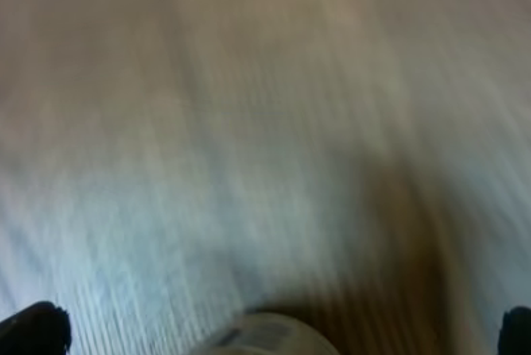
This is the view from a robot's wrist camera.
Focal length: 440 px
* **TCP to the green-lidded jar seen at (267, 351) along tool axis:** 19 millimetres.
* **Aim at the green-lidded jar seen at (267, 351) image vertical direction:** Down.
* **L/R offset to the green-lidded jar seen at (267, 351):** Left by 7 millimetres.
